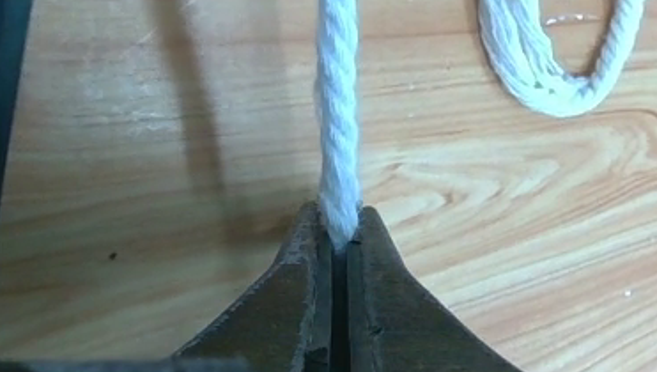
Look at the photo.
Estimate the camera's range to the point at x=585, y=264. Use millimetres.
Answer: Maybe 204 millimetres.
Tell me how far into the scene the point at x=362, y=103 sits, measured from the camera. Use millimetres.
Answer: 154 millimetres from the camera.
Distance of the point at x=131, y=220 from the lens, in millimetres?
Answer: The depth is 134 millimetres.
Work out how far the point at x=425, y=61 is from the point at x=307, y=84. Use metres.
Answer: roughly 0.029 metres
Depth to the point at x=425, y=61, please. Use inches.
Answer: Estimated at 6.3 inches.
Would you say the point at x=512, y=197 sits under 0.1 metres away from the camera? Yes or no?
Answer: no
